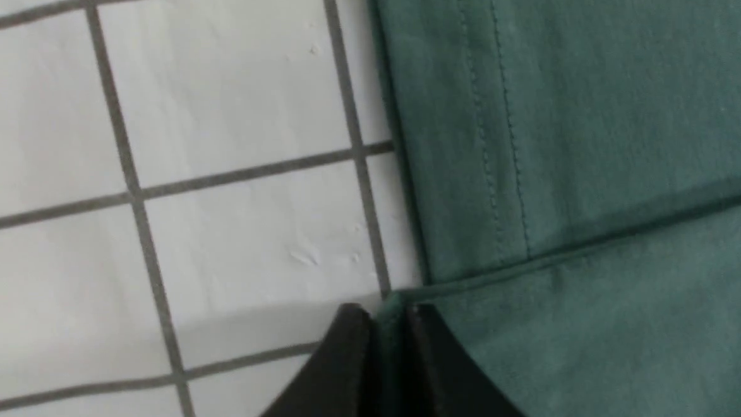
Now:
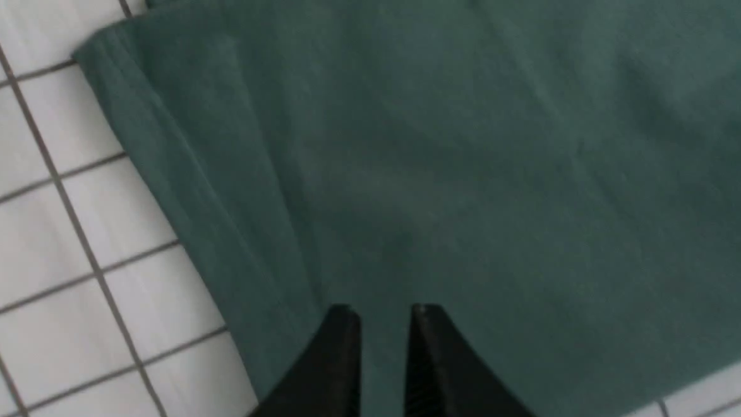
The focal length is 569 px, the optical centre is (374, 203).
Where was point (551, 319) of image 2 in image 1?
out of view
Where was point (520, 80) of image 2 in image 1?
out of view
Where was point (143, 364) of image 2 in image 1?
out of view
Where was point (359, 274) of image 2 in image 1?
out of view
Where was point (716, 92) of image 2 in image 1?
out of view
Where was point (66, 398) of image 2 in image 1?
out of view
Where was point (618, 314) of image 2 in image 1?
out of view
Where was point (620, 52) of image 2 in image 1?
out of view
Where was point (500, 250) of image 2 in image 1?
out of view
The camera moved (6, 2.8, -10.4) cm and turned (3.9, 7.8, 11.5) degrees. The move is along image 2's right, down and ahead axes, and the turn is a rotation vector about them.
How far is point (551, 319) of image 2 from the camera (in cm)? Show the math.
Same point in image 1: out of view, so can't triangulate
Estimated depth ≈ 24.3 cm
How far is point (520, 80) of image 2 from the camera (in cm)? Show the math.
Same point in image 1: out of view, so can't triangulate
Estimated depth ≈ 23.5 cm
